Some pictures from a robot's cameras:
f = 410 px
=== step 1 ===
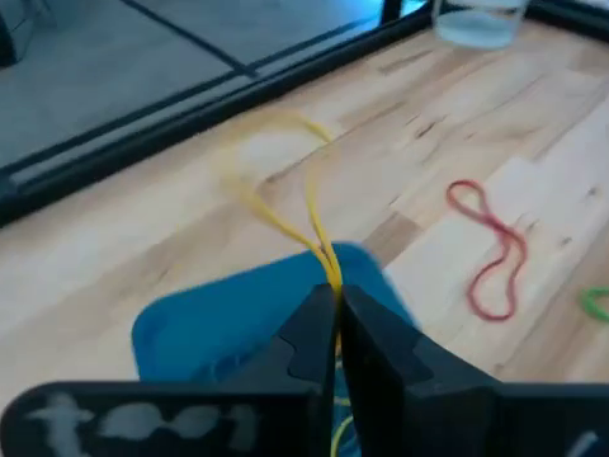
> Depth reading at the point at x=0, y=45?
2.182 metres
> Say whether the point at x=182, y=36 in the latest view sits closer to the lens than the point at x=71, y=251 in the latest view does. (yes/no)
no
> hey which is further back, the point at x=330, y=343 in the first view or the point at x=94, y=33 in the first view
the point at x=94, y=33 in the first view
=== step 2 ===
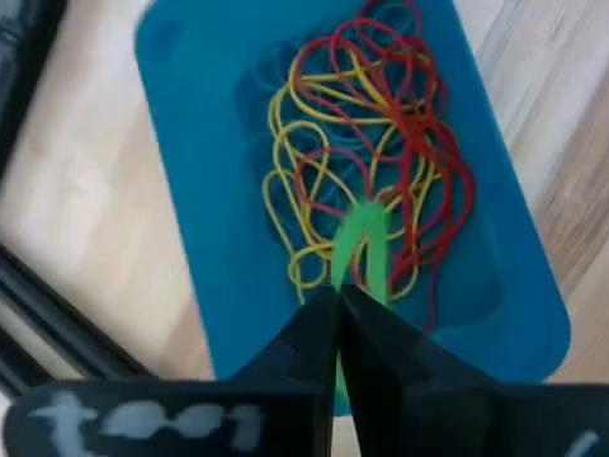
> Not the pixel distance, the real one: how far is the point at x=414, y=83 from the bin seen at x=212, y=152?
0.107 metres
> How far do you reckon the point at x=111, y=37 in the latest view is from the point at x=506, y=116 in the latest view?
0.253 metres
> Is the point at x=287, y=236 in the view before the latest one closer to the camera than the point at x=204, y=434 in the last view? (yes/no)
no
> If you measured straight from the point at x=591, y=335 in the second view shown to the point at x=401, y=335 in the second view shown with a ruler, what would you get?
0.146 metres
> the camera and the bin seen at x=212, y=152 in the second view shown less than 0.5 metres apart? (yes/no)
yes
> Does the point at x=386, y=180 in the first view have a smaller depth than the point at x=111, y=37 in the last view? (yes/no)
no
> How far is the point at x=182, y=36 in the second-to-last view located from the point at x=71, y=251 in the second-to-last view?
2.543 metres
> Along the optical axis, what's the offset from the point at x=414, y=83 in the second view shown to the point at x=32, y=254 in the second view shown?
0.104 metres
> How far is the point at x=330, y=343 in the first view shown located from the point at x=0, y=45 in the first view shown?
2.849 metres
